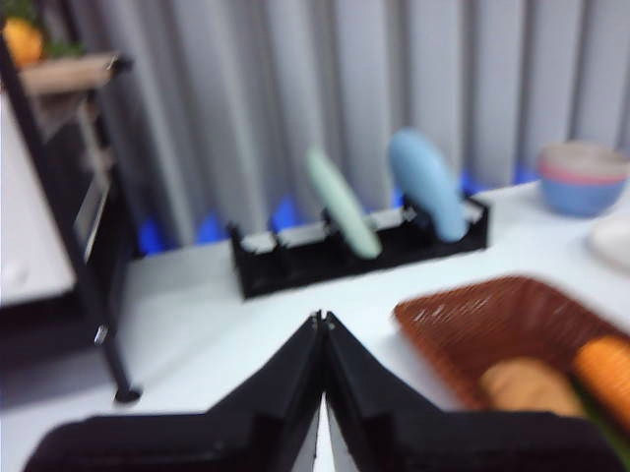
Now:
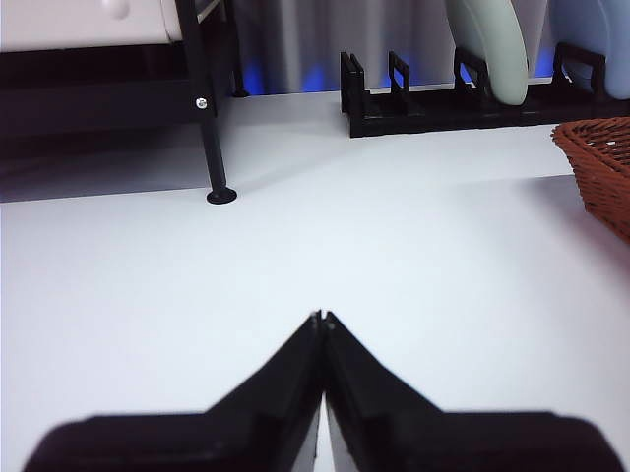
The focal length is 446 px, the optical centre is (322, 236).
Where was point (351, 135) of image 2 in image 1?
[243, 299]
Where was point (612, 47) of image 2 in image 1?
[436, 208]
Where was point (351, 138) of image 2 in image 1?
[245, 301]
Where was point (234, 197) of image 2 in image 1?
[141, 394]
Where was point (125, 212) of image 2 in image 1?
[35, 431]
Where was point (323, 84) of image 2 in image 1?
[215, 232]
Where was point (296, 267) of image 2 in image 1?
out of view
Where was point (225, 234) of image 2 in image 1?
hidden
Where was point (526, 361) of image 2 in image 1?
out of view
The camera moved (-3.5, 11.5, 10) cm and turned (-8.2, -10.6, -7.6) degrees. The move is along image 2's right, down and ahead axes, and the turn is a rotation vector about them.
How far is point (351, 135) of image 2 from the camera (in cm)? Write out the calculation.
In image 1: (243, 299)
Lens distortion: small
With the camera's turn undone = (243, 299) rotated by (8.2, 10.6, 7.6) degrees = (323, 229)
Disparity in y = 229 − 135 = 94 px
Pixels from centre = 229 − 236 = -7 px
Depth = (focal length × move down − pixels from centre × move ahead) / disparity = (446 × 11.5 − (-7) × 10) / 94 = (5129 − (-70)) / 94 = 5199 / 94 = 55.3 cm
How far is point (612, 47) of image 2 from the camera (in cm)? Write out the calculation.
In image 1: (436, 208)
Lens distortion: small
With the camera's turn undone = (436, 208) rotated by (8.2, 10.6, 7.6) degrees = (540, 161)
Disparity in y = 161 − 47 = 114 px
Pixels from centre = 161 − 236 = -75 px
Depth = (focal length × move down − pixels from centre × move ahead) / disparity = (446 × 11.5 − (-75) × 10) / 114 = (5129 − (-750)) / 114 = 5879 / 114 = 51.6 cm
